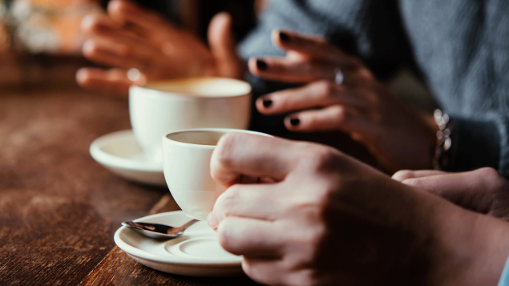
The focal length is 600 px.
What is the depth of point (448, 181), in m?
0.325
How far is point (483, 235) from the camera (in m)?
0.296
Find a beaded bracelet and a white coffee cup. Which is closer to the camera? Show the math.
Beaded bracelet: at (442, 141), depth ≈ 51.0 cm
White coffee cup: at (187, 107), depth ≈ 43.8 cm
Depths: 43.8 < 51.0
Closer to the camera: white coffee cup
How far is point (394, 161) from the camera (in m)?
0.549
